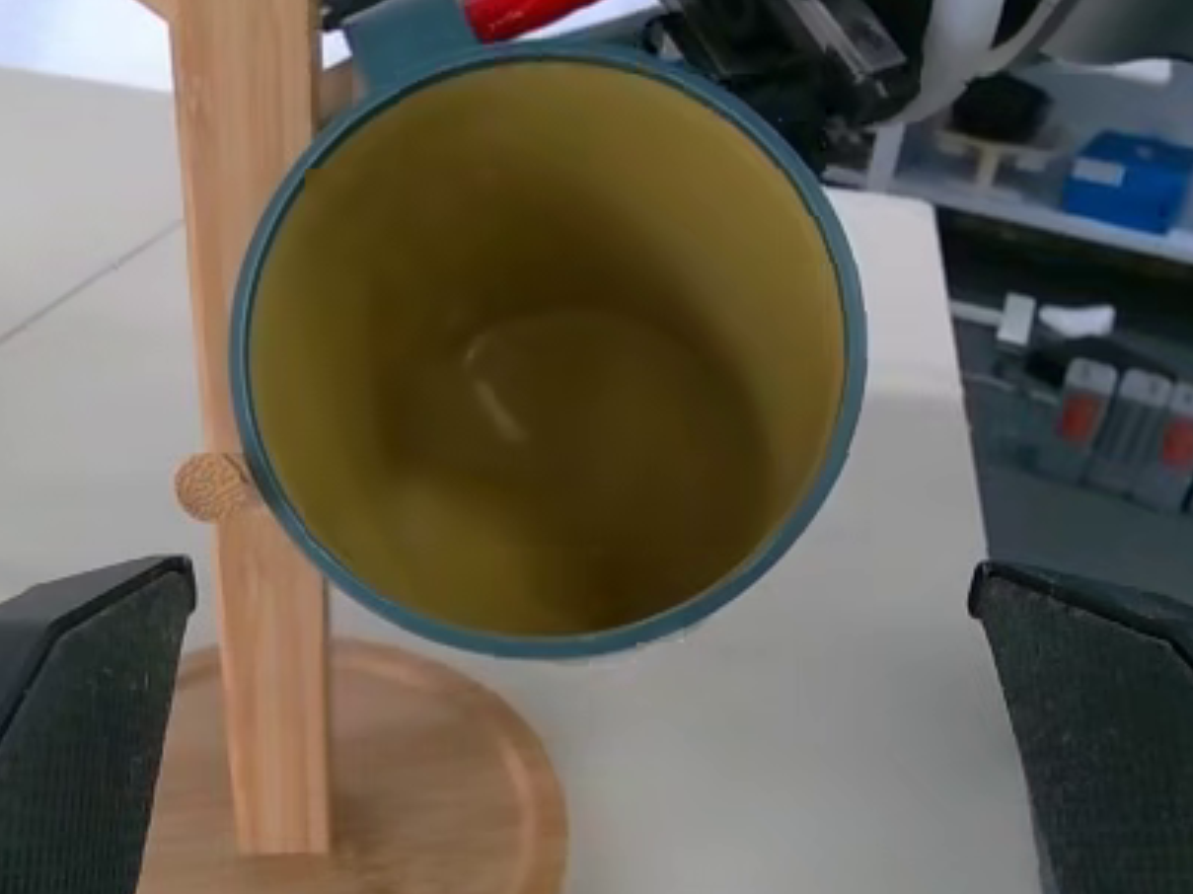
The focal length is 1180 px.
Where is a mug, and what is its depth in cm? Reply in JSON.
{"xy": [552, 353], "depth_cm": 19.1}
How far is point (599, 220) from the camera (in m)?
0.167
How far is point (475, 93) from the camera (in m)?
0.147
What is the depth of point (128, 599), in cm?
8.8
